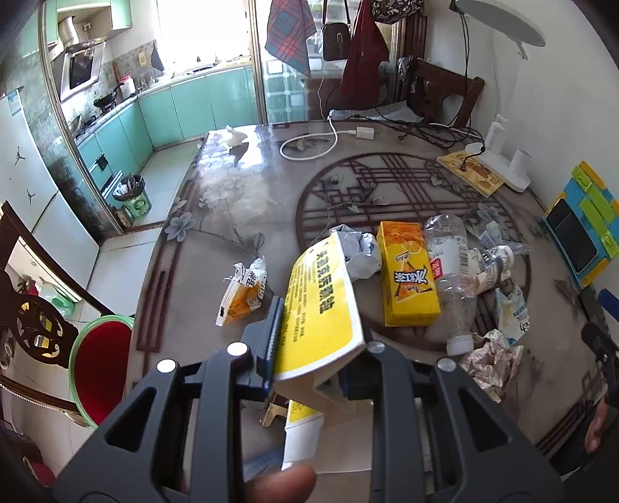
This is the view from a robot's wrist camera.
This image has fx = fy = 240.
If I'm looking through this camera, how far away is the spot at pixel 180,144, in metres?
~2.307 m.
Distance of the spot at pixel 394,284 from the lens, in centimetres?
~24.1 cm.
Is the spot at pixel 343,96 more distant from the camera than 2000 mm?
No.
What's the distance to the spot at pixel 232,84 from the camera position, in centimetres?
~196.2 cm.
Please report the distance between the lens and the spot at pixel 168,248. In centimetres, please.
~33.2 cm.
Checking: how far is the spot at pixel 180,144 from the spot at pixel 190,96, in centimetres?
~60.1 cm.
